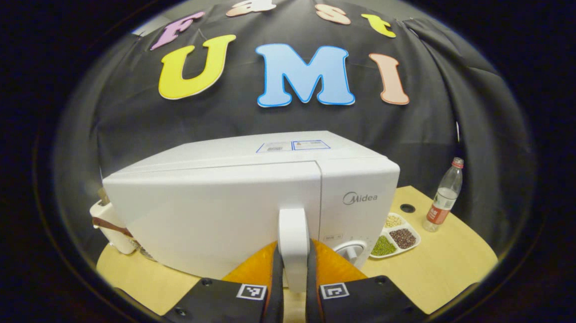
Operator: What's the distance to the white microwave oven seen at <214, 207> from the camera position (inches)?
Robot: 5.1 inches
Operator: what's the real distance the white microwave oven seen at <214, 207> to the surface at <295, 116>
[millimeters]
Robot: 497 millimeters
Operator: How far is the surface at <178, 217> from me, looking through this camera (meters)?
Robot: 0.132 meters
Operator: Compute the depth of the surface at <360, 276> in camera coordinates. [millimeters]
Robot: 70 millimeters
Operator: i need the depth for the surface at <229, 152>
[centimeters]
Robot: 19.6 centimeters
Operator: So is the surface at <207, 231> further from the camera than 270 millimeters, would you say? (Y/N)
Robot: N
